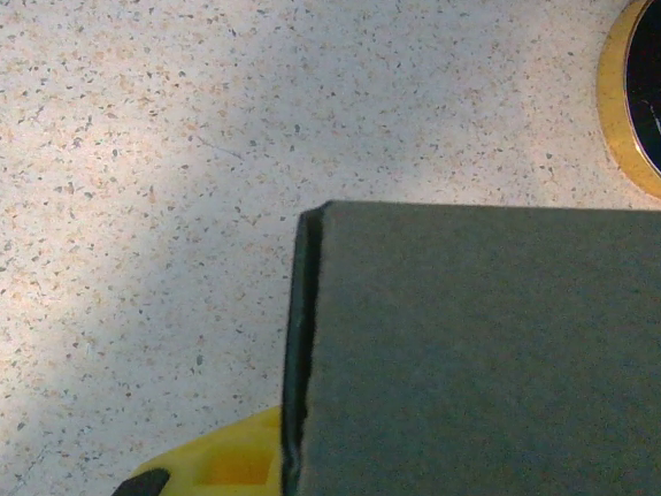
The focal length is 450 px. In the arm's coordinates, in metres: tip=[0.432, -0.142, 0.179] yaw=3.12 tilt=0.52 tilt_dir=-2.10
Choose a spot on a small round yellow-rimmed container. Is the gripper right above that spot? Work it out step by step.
Small round yellow-rimmed container: at (640, 65)
Where the gripper would land: (244, 313)
Gap right in the picture: about 0.250 m
Gap up in the picture: about 0.154 m
Picture right, in the arm's axes = (cos(yaw), sin(yaw)) = (cos(3.12), sin(3.12)) = (-1.000, 0.022)
Picture up, in the arm's axes = (-sin(yaw), cos(yaw)) = (-0.022, -1.000)
Move = gap right * picture right + gap up * picture up = 0.250 * (-1.000, 0.022) + 0.154 * (-0.022, -1.000) = (-0.253, -0.148) m
Target = tip + move = (0.432, -0.142) + (-0.253, -0.148) = (0.179, -0.290) m
Length of the move = sqrt((-0.253)^2 + (-0.148)^2) = 0.293 m
Lined up (within 0.02 m)? 0.293 >= 0.02, so no
